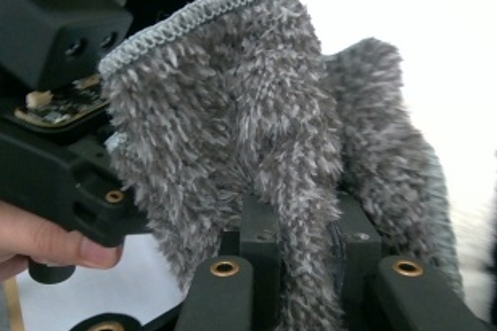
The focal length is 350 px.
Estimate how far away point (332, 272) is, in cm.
8.2
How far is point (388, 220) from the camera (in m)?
0.092
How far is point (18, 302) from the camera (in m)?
0.293
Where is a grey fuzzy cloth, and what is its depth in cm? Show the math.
Pixel: (248, 116)
Edge pixels: (168, 257), (409, 122)
Apparent size = √((409 − 168)² + (257 − 122)²) = 276 px
Real size ≈ 8.0 cm
Distance from the camera = focal length × real size / apparent size = 350 × 8.0 / 276 = 10.1 cm
